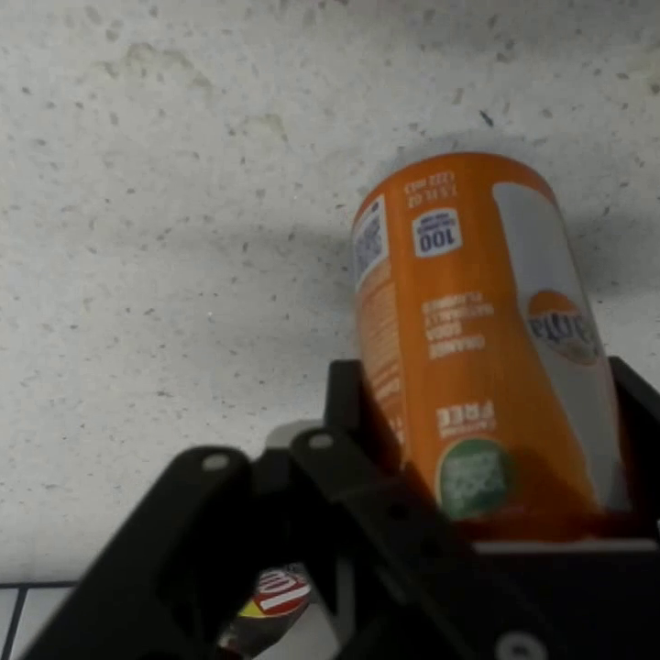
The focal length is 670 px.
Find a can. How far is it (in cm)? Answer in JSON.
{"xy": [488, 377], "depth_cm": 13.0}
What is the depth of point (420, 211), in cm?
16.0
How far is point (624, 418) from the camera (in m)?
0.141
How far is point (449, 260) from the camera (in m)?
0.148
